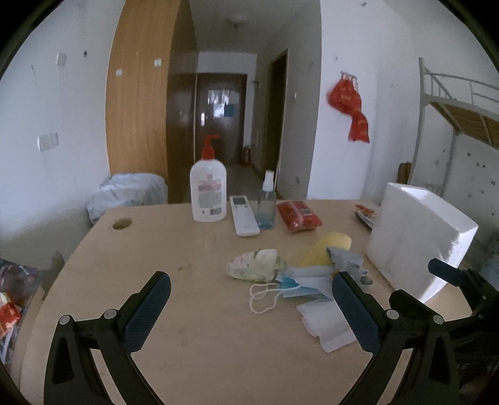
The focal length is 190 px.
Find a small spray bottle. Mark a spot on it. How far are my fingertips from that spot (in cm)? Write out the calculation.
Where the fingertips would meet: pixel (250, 266), depth ≈ 13.1 cm
Small spray bottle: pixel (267, 198), depth ≈ 40.7 cm
Forward = object depth − fingertip depth = 40.7 − 13.1 = 27.6 cm
Right of the fingertips ≈ 3.6 cm
Down from the fingertips ≈ -7.3 cm
Distance = √(forward² + right² + down²) = √(27.6² + 3.6² + (-7.3)²) = 28.8 cm
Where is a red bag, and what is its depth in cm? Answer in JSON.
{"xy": [345, 99], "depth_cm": 124.5}
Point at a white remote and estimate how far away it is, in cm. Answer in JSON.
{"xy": [246, 226], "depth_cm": 40.6}
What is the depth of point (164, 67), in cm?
107.0
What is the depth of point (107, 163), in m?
1.307
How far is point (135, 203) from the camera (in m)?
1.101
